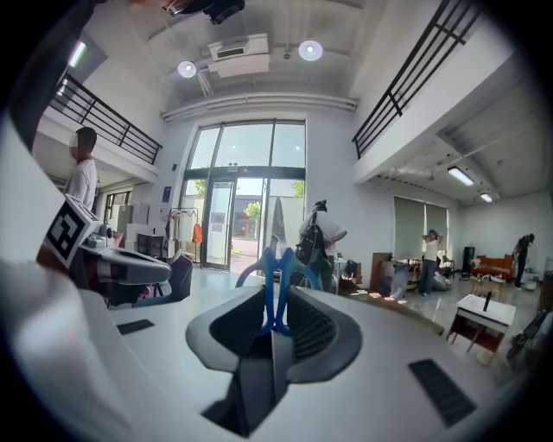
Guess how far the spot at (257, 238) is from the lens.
3.11 metres
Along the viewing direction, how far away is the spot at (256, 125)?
3.32 metres
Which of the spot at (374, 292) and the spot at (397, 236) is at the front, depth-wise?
the spot at (374, 292)
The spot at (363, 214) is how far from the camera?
2.74 metres
